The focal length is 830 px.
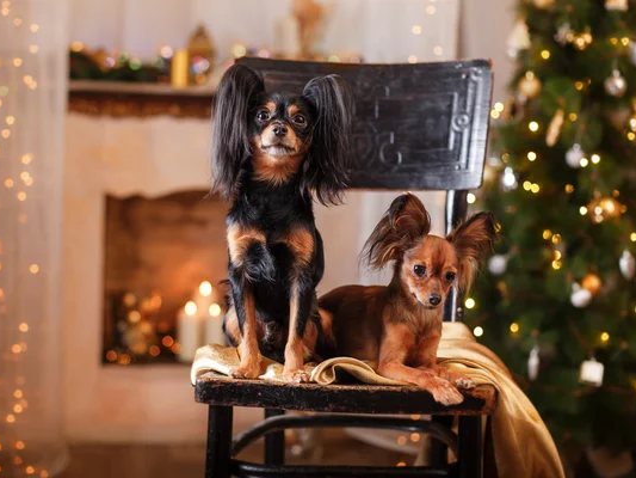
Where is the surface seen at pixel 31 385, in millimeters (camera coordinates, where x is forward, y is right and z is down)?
(2503, -857, 438)

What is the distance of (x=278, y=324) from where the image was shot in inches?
52.2

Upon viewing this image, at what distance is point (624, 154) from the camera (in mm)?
2438

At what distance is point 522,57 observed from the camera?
2497 millimetres

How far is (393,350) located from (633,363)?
146cm

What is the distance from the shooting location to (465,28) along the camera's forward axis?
2908 millimetres

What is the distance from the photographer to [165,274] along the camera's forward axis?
3.34 meters

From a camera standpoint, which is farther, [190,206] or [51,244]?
[190,206]

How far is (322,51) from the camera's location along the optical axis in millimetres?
3238

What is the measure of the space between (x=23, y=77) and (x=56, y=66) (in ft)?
0.45

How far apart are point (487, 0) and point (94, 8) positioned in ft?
4.83

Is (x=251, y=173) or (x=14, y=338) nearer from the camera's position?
(x=251, y=173)

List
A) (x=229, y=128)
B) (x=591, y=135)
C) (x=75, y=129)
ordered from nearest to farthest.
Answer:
1. (x=229, y=128)
2. (x=591, y=135)
3. (x=75, y=129)

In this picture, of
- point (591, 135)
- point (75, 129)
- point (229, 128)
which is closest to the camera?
point (229, 128)

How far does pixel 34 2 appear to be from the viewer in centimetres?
246

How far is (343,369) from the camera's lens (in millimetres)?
1220

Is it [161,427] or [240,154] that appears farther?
[161,427]

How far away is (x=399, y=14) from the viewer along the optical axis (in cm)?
286

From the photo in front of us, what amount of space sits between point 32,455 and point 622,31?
2.14 m

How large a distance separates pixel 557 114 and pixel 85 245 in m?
1.66

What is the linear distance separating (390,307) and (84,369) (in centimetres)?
201

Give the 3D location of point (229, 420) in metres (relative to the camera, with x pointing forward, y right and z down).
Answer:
(1.30, -0.14, 0.28)

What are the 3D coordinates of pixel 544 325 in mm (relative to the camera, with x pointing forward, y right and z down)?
(2455, 671, 256)
